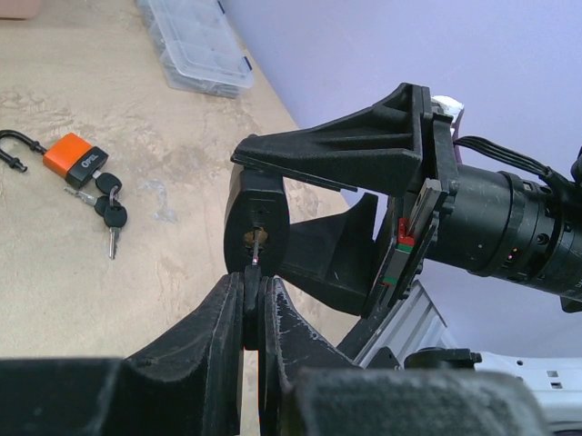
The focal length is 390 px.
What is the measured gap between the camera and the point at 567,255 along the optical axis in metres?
0.194

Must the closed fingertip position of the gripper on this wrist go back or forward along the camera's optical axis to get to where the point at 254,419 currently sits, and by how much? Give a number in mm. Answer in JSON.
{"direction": "back", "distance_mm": 99}

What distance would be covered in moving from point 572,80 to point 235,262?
0.551 m

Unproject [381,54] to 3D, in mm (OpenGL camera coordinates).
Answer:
(146, 265, -641)

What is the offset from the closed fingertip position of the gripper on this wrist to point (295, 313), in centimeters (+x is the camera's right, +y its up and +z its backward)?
(1.5, 0.0, 4.5)

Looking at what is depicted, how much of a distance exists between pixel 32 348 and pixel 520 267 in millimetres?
333

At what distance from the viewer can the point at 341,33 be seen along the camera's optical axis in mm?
668

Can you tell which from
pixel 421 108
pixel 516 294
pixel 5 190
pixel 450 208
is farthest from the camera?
pixel 516 294

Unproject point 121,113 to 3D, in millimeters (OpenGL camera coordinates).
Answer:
(-200, 123, -450)

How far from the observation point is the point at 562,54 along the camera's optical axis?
0.516m

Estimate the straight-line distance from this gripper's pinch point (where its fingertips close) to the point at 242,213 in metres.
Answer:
0.036

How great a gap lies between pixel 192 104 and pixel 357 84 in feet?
0.967

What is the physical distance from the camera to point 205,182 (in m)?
0.490

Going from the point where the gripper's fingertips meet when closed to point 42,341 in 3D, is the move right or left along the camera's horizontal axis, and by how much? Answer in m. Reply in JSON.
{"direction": "left", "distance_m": 0.179}

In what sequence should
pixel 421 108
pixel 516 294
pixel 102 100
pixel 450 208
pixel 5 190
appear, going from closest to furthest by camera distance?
pixel 450 208 < pixel 421 108 < pixel 5 190 < pixel 102 100 < pixel 516 294

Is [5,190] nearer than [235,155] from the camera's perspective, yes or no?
No

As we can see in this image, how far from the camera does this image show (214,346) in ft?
0.261

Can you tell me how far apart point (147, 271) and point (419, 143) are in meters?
0.300

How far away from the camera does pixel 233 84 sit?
56.8 cm

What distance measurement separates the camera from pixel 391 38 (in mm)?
626

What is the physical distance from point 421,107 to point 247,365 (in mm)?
157

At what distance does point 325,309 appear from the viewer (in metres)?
0.530

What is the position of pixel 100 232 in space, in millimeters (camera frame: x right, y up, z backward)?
(-183, -14, -365)

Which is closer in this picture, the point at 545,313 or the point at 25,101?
the point at 25,101

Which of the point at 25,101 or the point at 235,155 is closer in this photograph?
the point at 235,155

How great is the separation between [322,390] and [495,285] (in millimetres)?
711

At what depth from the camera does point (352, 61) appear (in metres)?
0.671
